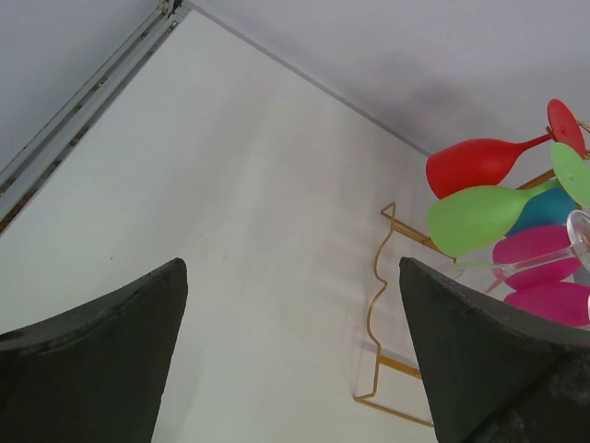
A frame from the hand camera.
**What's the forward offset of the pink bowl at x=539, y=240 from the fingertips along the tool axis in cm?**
16.9 centimetres.

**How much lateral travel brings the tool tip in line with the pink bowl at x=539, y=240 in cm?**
Right by 28.9 centimetres.

